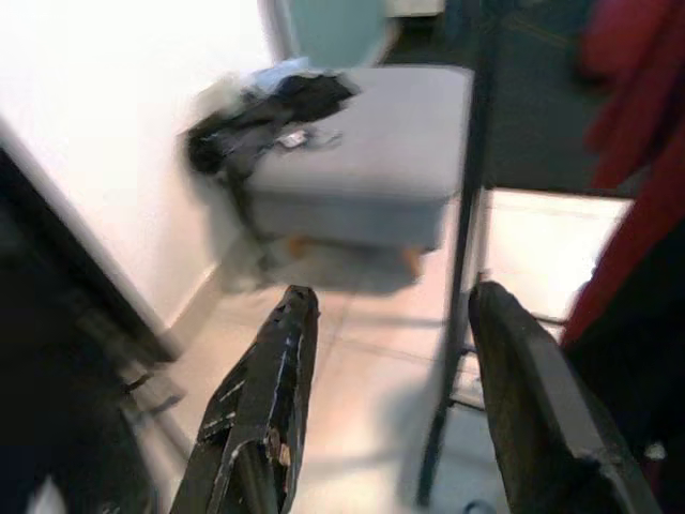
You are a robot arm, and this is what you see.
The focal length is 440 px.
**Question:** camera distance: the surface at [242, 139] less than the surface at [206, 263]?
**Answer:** yes

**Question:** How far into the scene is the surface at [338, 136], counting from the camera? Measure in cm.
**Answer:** about 92.1cm

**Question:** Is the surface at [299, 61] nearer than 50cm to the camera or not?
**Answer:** no

